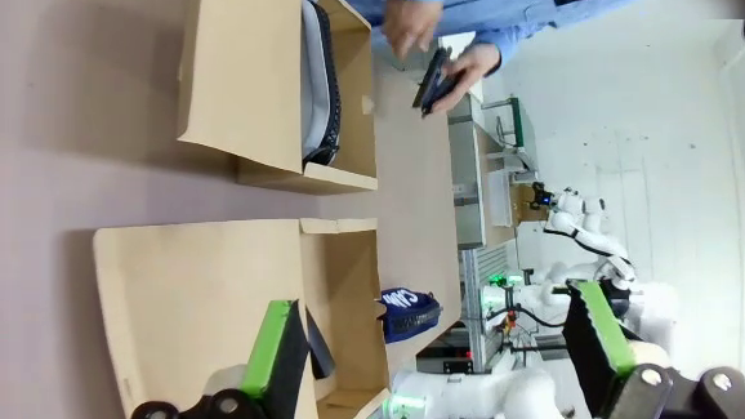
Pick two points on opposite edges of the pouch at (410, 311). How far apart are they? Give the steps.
Real span ≈ 8.1 cm
Endpoints: (407, 289), (414, 335)
Span in the image = √((414 − 407)² + (335 − 289)²) = 47 px
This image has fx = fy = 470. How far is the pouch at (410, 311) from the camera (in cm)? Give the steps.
Distance = focal length × real span / span in the image = 470 × 8.1 / 47 = 81.0 cm
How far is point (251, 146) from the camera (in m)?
0.360
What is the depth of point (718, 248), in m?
3.097
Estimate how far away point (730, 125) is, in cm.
315.2
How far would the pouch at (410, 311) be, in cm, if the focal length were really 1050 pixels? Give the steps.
Distance = focal length × real span / span in the image = 1050 × 8.1 / 47 = 181.0 cm
